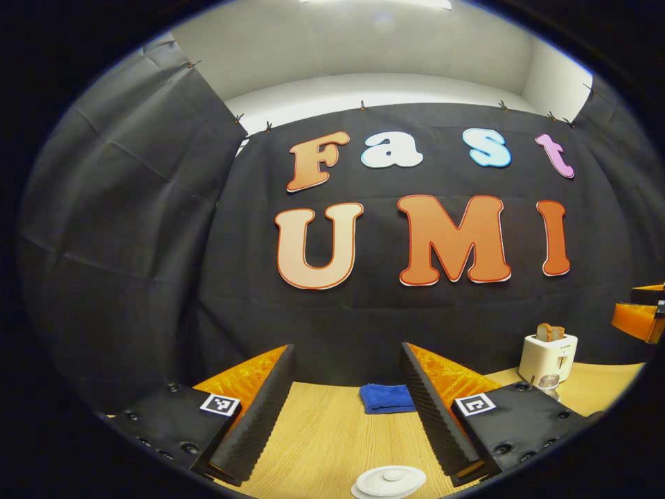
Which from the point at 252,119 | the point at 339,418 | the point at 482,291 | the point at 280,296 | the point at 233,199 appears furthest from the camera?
the point at 252,119

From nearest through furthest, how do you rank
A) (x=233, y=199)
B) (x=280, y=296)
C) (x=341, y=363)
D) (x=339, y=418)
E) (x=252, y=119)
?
(x=339, y=418) < (x=341, y=363) < (x=280, y=296) < (x=233, y=199) < (x=252, y=119)

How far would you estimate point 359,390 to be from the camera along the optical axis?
1.778 ft

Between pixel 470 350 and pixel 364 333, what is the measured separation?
35.5cm

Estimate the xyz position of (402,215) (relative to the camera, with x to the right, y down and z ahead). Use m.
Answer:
(0.234, -0.128, 0.705)

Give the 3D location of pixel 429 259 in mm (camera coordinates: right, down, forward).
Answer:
(298, 35, 633)

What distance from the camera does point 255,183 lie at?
0.950m

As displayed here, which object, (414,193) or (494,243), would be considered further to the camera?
(414,193)

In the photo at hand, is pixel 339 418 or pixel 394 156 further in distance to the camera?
pixel 394 156

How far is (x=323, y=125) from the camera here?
98.0cm

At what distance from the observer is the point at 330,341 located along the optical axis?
664 millimetres

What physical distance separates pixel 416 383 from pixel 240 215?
94.0cm

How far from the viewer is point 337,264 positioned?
0.726 meters

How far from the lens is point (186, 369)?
0.548m

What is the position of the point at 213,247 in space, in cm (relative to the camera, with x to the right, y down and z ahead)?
(-48.9, -0.9, 82.0)

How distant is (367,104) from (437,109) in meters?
0.503

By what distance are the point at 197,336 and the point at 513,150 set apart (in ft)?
5.154

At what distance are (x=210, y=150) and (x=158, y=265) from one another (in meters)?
0.647

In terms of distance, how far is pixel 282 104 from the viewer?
1.406 metres

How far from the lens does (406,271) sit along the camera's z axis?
0.646 metres

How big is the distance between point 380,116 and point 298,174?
0.550m

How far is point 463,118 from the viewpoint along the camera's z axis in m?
0.763

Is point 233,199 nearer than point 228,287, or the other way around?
point 228,287
